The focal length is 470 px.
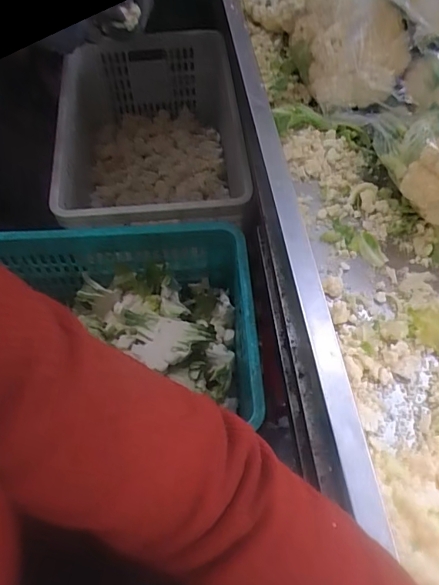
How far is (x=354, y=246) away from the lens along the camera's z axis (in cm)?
60.1

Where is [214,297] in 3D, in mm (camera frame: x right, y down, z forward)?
(-9, 9, 862)

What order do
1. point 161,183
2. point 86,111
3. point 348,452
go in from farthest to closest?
point 86,111, point 161,183, point 348,452

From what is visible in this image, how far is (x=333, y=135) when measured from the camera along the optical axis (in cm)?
69.2

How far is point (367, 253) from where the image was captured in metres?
0.604

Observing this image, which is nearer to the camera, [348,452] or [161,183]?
[348,452]

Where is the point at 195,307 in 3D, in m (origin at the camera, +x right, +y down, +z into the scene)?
(-0.045, 0.028, 0.873)

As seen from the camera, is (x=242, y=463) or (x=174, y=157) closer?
(x=242, y=463)

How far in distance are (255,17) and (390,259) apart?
49.8cm

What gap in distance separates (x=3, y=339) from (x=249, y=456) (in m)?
0.169

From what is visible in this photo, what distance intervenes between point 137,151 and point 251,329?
652mm

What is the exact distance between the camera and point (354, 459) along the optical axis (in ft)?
1.349

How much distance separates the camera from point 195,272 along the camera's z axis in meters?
0.846

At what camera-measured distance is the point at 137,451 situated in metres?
0.228

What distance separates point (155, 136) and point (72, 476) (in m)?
1.034

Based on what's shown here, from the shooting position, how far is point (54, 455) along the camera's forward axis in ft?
0.684

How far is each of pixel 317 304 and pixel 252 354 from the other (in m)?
0.184

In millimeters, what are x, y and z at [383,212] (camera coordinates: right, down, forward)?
(225, -109, 644)

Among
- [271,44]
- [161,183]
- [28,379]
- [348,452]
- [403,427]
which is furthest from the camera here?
[161,183]

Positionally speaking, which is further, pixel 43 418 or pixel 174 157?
pixel 174 157

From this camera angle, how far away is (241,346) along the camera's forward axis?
77.9 cm

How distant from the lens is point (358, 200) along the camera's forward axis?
64.6 cm

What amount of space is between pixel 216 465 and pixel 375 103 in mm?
570
